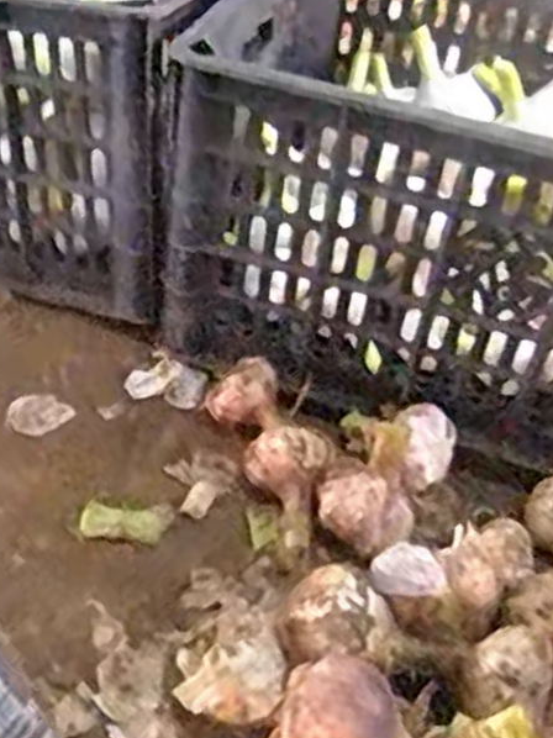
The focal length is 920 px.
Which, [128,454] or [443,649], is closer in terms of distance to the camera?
[443,649]

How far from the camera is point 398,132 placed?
50.0 centimetres

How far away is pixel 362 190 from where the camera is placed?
21.11 inches

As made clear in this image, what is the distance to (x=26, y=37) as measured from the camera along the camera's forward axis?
1.845 ft

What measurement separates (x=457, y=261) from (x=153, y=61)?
0.714ft

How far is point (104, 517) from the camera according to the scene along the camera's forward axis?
520mm

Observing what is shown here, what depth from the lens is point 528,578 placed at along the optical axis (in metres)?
0.50

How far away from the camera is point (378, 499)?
0.53 meters

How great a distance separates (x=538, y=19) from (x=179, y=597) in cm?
51.8

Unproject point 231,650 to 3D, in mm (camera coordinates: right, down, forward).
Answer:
(-22, 134, 437)

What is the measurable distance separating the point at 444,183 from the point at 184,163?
15.7 cm

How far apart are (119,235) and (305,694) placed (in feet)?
1.14

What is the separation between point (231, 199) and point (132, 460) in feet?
0.57

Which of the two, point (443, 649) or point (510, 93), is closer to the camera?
point (443, 649)

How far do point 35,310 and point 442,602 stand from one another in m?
0.36

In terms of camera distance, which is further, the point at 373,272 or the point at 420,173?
the point at 373,272

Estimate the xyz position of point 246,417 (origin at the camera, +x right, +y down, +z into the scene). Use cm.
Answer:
(-2.0, 3.1, 59.1)

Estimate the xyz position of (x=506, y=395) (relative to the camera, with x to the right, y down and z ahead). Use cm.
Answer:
(15.0, 1.7, 61.1)

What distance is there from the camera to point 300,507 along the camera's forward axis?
545mm

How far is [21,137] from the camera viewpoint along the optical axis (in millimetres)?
603

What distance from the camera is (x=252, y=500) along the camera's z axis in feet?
1.86

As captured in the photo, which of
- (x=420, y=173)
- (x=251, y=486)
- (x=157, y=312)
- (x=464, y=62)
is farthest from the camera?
(x=464, y=62)

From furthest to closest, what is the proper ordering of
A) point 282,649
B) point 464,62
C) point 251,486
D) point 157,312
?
point 464,62 > point 157,312 > point 251,486 > point 282,649
